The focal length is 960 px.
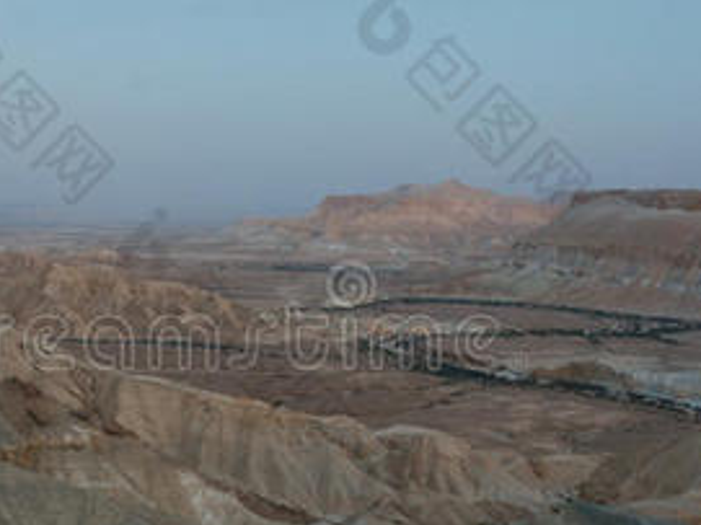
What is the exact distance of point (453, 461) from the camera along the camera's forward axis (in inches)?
1529

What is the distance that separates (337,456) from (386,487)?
2.34 metres

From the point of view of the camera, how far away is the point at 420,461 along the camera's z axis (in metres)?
38.8

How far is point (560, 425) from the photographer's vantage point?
2124 inches

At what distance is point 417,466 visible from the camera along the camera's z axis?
3876cm

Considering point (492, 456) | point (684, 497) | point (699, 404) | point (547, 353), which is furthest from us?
point (547, 353)

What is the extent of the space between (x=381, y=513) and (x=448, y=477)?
535 centimetres

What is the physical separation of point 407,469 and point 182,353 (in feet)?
132

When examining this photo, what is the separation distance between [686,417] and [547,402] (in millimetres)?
7919

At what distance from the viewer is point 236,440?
3912 cm

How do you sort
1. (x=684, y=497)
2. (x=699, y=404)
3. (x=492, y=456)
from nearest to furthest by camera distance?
1. (x=684, y=497)
2. (x=492, y=456)
3. (x=699, y=404)

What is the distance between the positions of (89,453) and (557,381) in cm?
4372

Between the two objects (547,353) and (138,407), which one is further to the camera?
(547,353)

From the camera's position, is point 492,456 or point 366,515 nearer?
point 366,515

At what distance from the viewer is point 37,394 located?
37.5 metres

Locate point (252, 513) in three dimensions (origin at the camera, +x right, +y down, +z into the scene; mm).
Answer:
(-3196, 8155, 30587)

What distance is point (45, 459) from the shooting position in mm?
28470

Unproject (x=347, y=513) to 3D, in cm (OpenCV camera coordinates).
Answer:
(-14, 953, 3617)

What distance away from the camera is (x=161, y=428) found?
40.0 metres

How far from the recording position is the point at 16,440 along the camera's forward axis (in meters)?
30.3

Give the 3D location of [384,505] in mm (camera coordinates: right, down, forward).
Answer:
(1162, 8789, 34588)

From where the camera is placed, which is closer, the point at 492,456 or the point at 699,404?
the point at 492,456

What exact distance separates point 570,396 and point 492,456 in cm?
2127
